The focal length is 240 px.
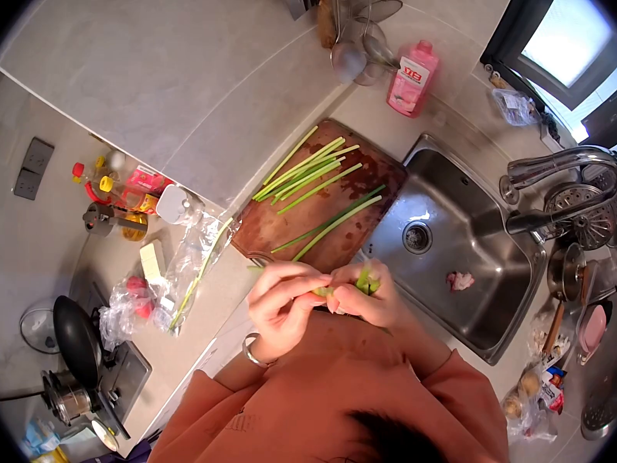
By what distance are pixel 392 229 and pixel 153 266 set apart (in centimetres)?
72.3

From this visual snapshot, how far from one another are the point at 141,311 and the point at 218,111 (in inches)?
21.49

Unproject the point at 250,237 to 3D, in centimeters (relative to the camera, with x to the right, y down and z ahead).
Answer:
(-13.2, 1.4, 53.2)

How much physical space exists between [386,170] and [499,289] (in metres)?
0.667

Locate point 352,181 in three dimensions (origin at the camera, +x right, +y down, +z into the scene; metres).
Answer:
(0.100, -0.114, 0.531)

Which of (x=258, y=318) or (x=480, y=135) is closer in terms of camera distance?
(x=258, y=318)

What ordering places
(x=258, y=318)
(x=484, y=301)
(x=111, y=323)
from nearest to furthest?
(x=258, y=318) < (x=111, y=323) < (x=484, y=301)

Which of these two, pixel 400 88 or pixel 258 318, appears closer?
pixel 258 318

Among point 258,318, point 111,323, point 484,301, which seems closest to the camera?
point 258,318

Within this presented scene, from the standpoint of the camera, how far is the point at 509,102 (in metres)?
0.321

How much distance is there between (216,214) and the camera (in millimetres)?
504

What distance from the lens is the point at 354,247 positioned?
1.682ft

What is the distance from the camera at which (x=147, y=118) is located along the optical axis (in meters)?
0.209

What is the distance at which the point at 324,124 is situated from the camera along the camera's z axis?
0.556m

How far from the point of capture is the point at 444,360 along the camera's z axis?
280mm

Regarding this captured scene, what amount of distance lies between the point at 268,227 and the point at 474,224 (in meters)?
0.697

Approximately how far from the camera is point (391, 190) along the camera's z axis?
0.511 metres

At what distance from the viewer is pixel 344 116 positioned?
584mm

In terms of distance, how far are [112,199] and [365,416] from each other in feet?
2.314

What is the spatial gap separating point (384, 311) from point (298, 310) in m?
0.085

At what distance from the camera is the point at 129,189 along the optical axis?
1.539 feet

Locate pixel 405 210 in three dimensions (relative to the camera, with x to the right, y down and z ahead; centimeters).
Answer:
(32.1, -7.0, 73.8)
